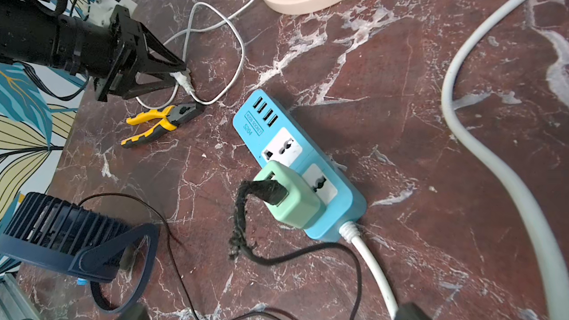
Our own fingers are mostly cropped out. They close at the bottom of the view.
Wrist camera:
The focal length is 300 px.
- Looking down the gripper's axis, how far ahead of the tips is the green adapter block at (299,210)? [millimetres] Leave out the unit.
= 107
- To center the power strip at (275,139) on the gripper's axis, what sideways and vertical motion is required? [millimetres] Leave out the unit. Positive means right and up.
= (3, -34)
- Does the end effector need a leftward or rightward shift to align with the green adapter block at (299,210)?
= right
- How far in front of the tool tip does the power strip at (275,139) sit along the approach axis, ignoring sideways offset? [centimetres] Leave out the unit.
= 19.8
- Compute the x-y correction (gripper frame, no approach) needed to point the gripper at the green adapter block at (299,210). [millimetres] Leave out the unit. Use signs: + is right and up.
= (19, -43)
